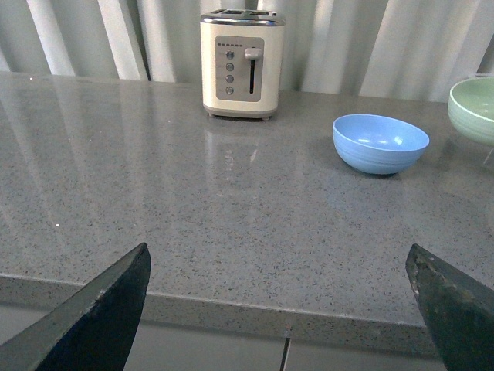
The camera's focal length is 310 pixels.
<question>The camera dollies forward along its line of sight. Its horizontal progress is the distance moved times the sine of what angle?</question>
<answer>59°</answer>
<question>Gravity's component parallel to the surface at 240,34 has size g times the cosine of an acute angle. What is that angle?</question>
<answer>3°</answer>
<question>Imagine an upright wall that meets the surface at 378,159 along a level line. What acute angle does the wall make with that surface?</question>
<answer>18°</answer>
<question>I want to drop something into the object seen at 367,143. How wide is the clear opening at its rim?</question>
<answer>0.13 m</answer>
